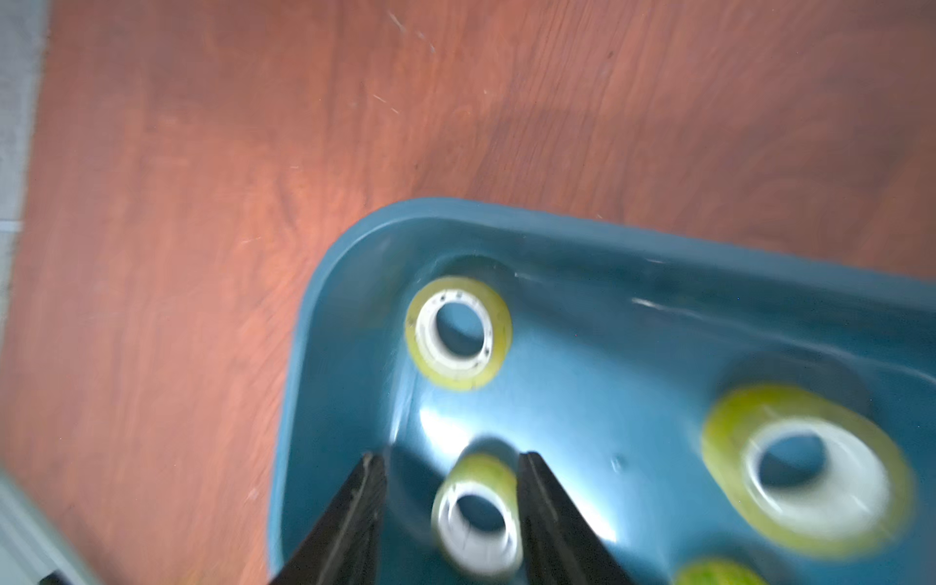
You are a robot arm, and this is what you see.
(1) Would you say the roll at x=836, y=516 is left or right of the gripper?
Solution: right
